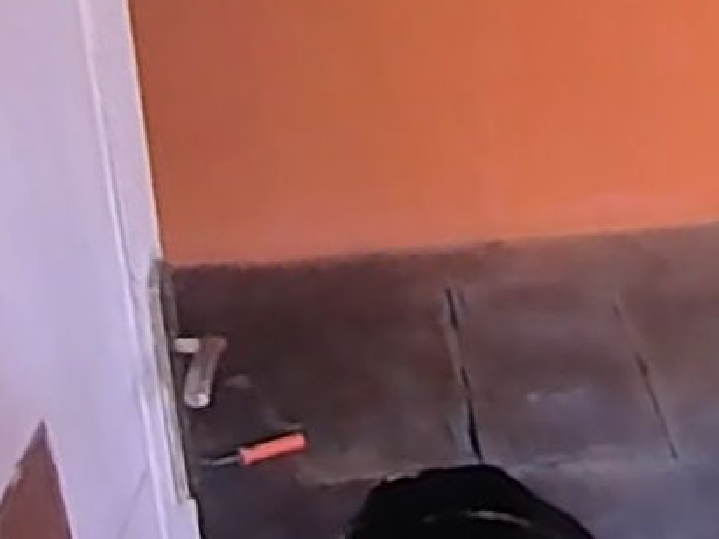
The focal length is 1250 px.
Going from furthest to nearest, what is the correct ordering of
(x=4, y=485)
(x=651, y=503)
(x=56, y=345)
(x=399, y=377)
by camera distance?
(x=399, y=377) → (x=651, y=503) → (x=56, y=345) → (x=4, y=485)

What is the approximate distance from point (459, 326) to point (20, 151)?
7.002 feet

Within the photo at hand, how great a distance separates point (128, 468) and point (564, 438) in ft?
5.244

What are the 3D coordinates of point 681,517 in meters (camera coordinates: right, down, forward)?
(0.584, 0.449, 2.204)

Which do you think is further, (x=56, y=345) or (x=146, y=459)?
(x=146, y=459)

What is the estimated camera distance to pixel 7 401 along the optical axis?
30.92 inches

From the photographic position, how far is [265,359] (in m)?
2.855

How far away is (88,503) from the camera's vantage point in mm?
921

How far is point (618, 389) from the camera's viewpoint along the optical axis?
2.592 m

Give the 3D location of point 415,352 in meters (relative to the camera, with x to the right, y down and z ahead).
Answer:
(0.126, 0.187, 2.803)

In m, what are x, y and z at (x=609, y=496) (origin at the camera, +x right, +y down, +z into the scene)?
(0.464, 0.421, 2.270)

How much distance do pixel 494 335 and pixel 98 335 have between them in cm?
193.0

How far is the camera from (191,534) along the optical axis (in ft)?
3.952

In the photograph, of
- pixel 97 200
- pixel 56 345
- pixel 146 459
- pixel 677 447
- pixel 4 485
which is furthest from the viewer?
pixel 677 447

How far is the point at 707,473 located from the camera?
7.797ft

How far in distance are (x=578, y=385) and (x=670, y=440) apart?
0.773 feet

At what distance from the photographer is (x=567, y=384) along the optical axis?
262.0 centimetres

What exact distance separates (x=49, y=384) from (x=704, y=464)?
1821 millimetres

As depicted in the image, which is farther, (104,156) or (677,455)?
(677,455)

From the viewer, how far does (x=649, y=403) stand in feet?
8.388

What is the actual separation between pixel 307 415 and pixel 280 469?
0.633 ft

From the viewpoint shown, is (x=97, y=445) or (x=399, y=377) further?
(x=399, y=377)

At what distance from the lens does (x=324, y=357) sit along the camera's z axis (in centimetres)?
283.3
